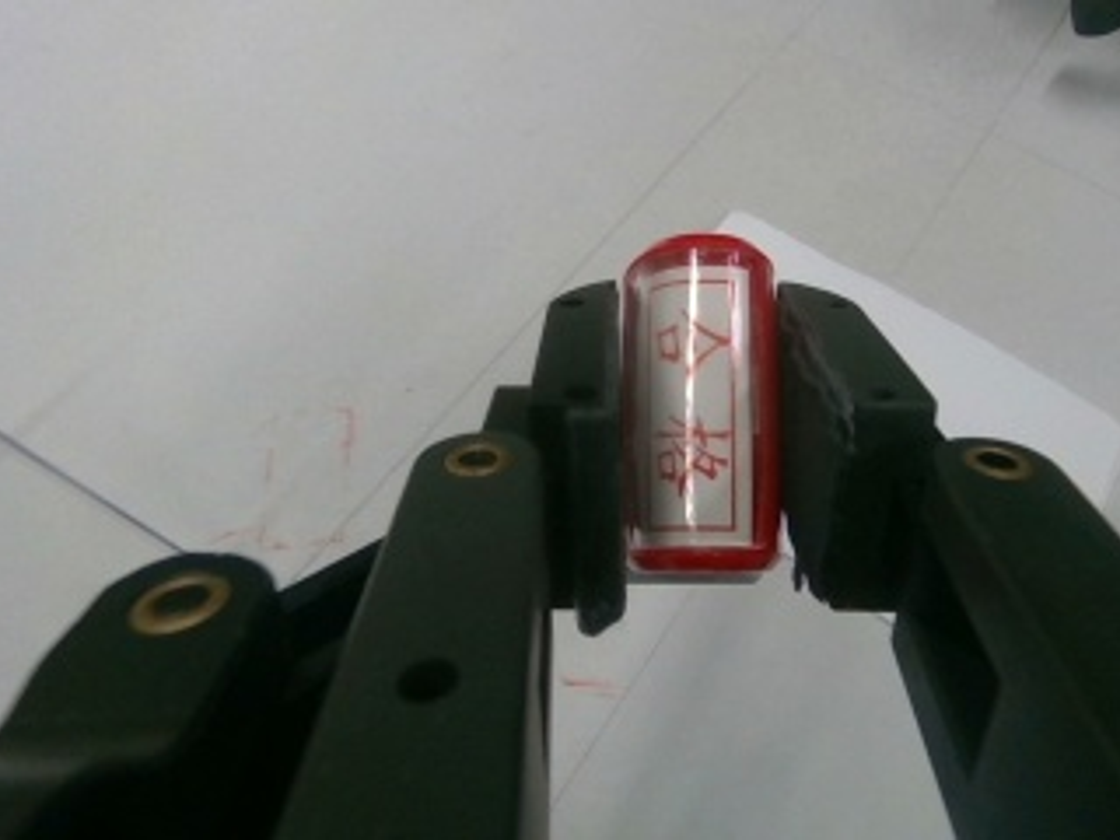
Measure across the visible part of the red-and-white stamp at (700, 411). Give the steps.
True span ≈ 4.8 cm
Edge pixels: (697, 235), (703, 578)
Apparent span = √((703 − 697)² + (578 − 235)²) = 343 px
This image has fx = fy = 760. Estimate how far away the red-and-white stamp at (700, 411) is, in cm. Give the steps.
Depth = focal length × true span / apparent span = 760 × 4.8 / 343 = 10.6 cm
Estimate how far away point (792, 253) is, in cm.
26.8
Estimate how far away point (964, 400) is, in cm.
24.6
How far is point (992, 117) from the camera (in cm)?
31.0
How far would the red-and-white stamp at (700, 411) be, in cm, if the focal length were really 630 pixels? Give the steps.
Depth = focal length × true span / apparent span = 630 × 4.8 / 343 = 8.8 cm
